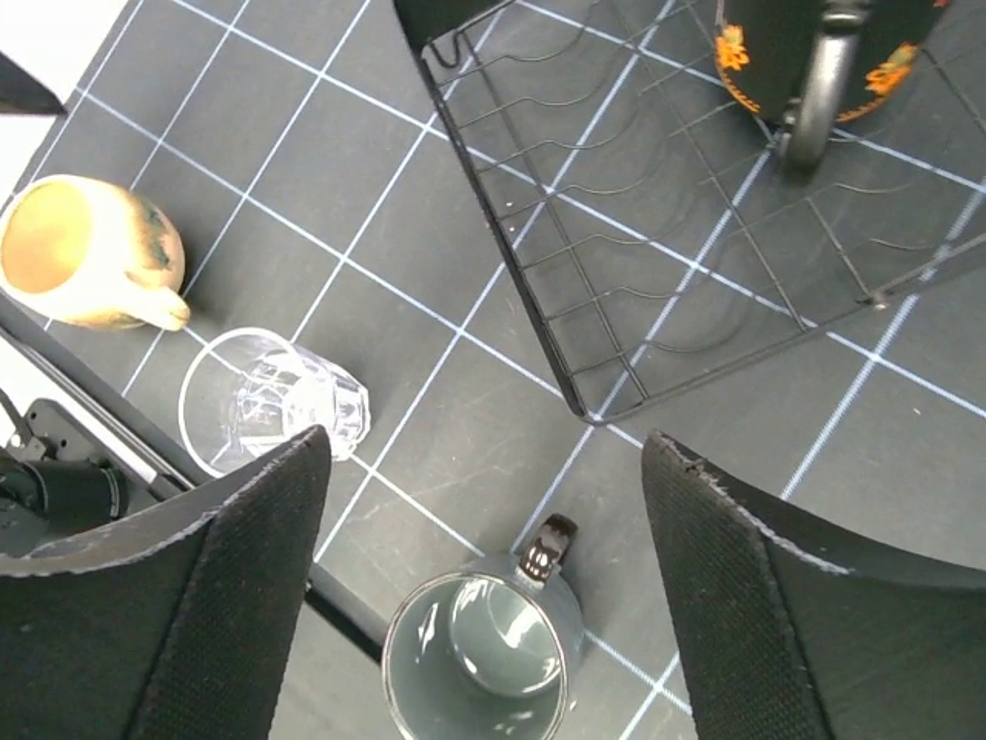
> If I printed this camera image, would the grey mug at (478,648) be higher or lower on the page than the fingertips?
Lower.
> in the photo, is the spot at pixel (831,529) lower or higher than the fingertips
Lower.
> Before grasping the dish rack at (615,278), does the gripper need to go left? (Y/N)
N.
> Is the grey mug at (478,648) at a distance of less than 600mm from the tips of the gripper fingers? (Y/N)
Y.
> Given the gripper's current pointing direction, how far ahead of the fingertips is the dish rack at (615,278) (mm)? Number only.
198
